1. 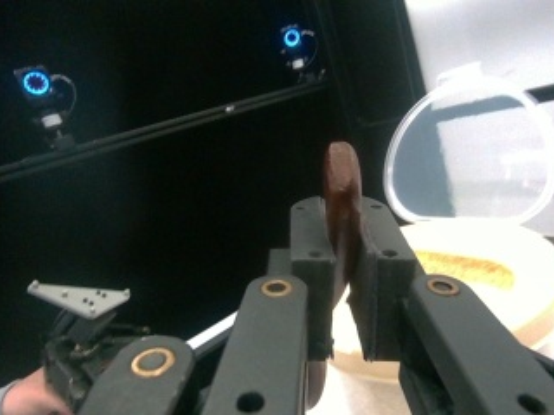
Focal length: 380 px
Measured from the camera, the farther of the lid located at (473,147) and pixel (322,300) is the lid located at (473,147).
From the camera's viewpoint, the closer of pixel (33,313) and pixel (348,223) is pixel (348,223).
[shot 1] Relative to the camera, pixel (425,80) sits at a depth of 174.5 centimetres.
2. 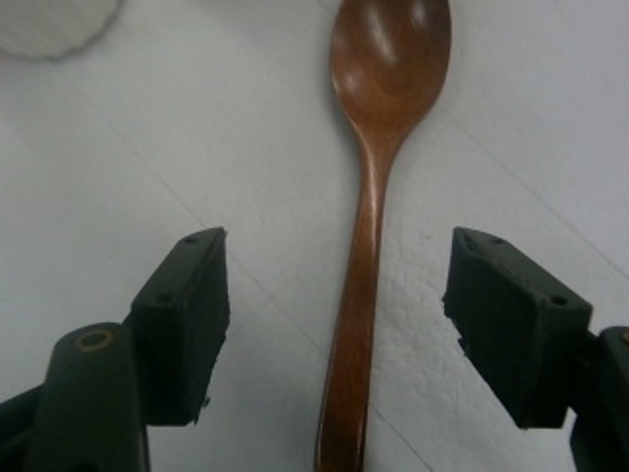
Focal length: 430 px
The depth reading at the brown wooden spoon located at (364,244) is 14.6 centimetres.
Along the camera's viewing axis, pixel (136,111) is 16.3 centimetres out.
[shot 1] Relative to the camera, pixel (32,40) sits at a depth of 102.3 centimetres.
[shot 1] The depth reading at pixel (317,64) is 152.7 centimetres.
